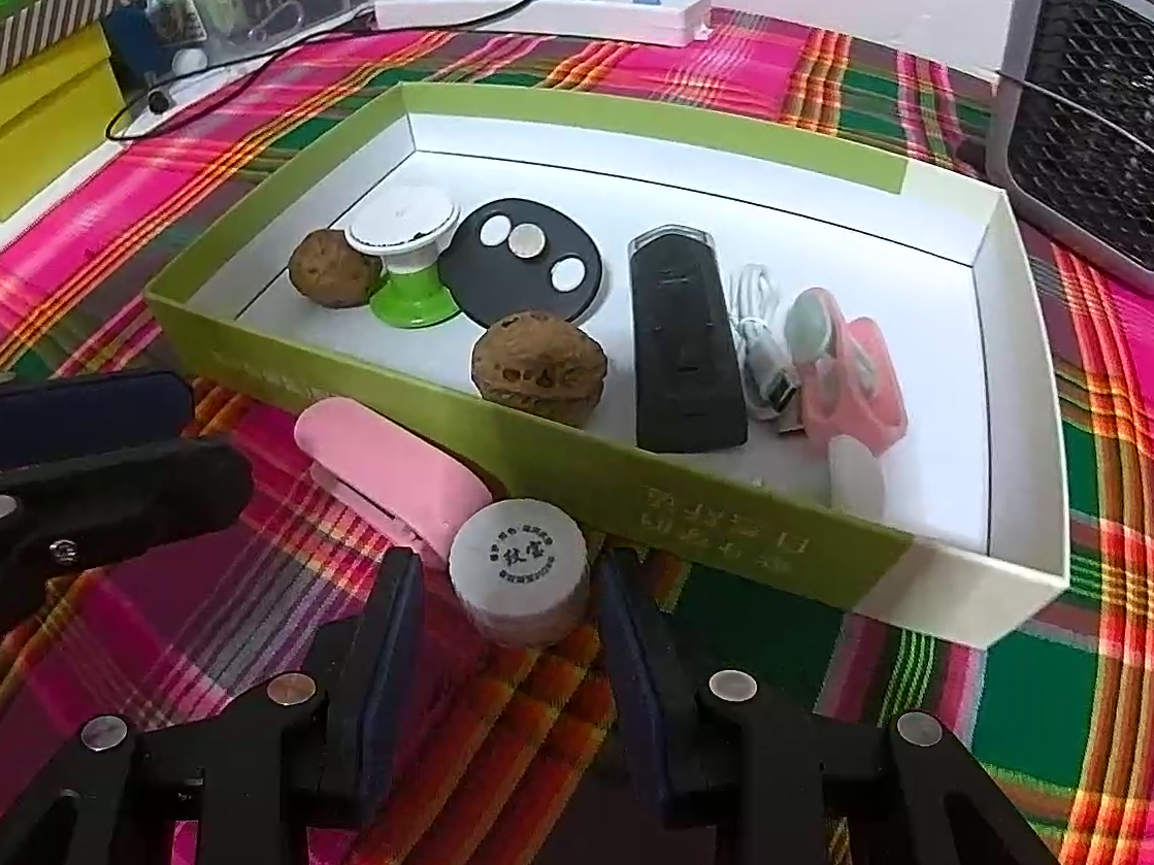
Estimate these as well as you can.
**Question:** Is the round white jar too wide to grasp if the fingers open to 4 cm? True or false?
**Answer:** False

**Question:** If the box near (344,377) stays put, which way does the round white jar go to reach it, right or left?
**Answer:** Left

**Question:** To get the box near (344,377) to the round white jar, which way does it have to go in the frame: down or up?
**Answer:** Down

